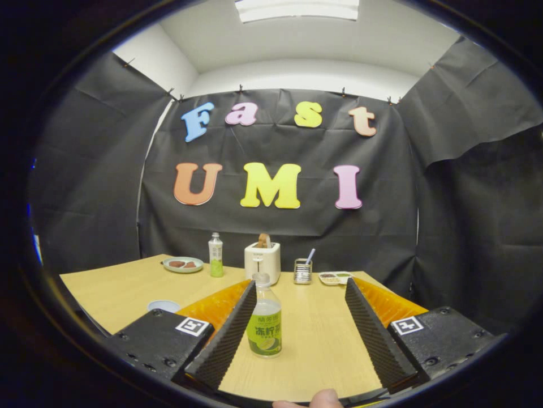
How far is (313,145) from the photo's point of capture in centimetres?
102.8

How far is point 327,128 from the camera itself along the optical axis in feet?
3.387

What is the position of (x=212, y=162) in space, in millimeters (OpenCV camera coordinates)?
(-373, -289, 1073)

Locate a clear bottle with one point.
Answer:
[264, 323]

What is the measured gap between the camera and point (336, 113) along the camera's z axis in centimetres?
104.6

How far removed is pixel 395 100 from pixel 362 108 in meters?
0.421

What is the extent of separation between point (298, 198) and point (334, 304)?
66.6 centimetres

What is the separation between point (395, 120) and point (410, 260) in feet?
3.486

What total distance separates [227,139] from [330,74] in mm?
1172

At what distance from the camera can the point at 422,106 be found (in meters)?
0.637

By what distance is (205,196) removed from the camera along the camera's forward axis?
1.033 m

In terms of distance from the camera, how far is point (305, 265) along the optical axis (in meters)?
0.710

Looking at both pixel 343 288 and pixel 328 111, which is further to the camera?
pixel 328 111

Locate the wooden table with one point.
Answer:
[116,289]

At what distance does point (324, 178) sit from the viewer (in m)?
0.985

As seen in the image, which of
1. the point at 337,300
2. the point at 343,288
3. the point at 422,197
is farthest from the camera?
the point at 422,197

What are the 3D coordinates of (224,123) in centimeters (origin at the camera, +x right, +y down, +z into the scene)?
(-35.1, -63.3, 112.1)

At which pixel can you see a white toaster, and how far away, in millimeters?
(266, 263), 669 millimeters

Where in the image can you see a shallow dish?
[335, 277]

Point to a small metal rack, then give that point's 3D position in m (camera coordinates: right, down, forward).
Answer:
[302,271], at (0.121, 0.317, 0.696)

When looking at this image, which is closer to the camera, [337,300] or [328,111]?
[337,300]

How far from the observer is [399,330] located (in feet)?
0.154
